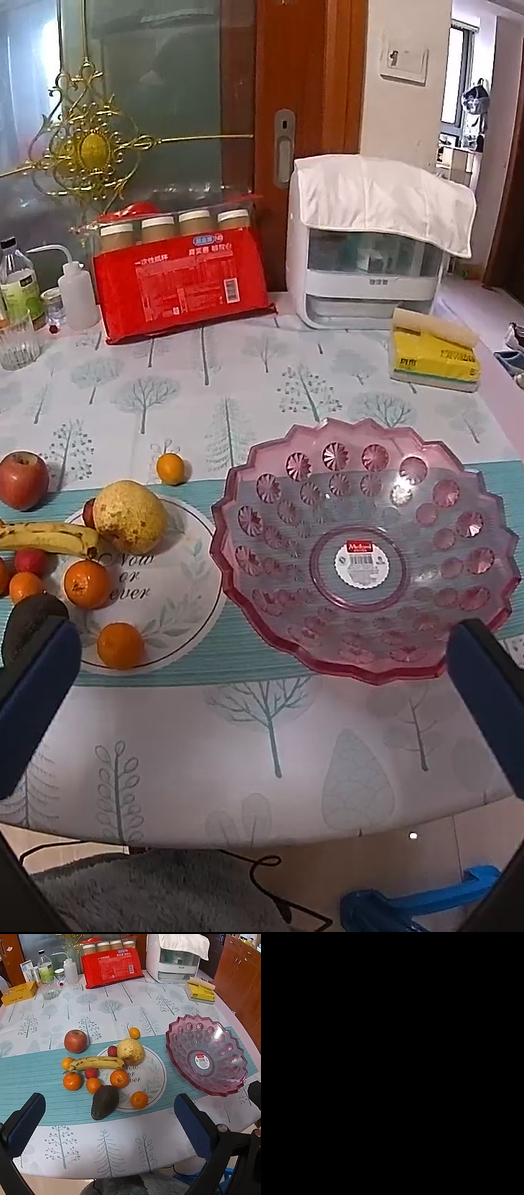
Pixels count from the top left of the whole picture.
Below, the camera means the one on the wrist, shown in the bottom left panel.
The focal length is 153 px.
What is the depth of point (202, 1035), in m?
0.43
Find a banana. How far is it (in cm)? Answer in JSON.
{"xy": [99, 1062], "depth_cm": 38.1}
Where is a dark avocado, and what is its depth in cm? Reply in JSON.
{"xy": [105, 1102], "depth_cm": 29.8}
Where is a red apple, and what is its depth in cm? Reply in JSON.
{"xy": [75, 1041], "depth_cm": 40.3}
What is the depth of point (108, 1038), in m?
0.47
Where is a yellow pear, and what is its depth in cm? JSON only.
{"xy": [130, 1051], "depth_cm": 35.8}
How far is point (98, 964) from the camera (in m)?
0.58
